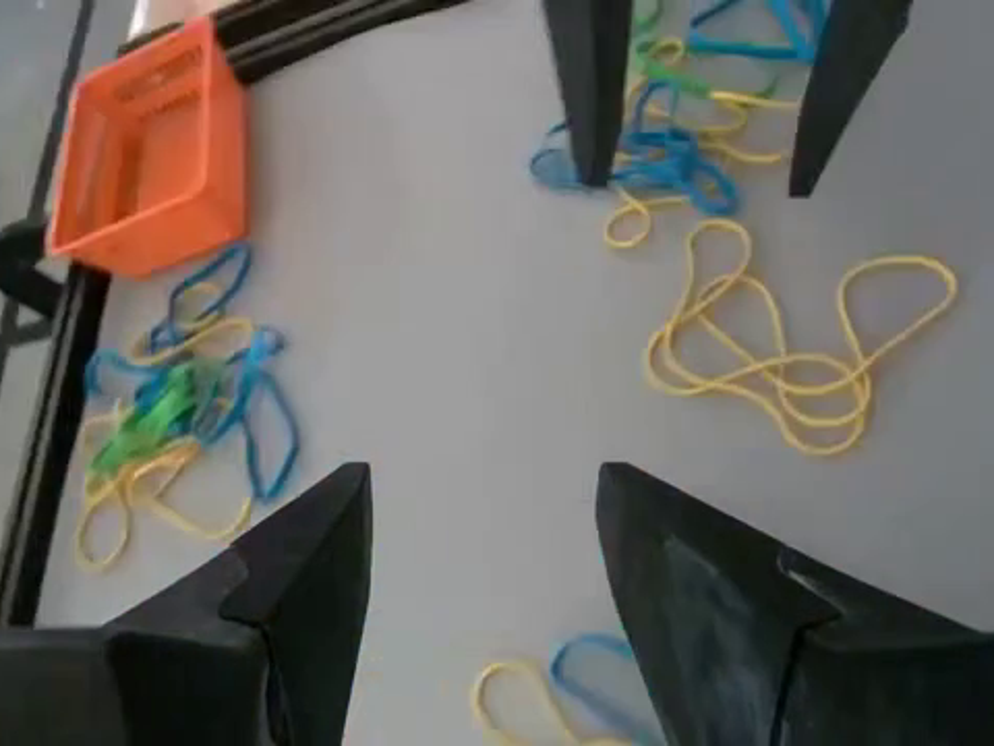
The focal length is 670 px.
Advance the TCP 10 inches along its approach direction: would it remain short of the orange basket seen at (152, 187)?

Yes.

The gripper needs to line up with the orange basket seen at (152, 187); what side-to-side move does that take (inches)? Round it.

left 8

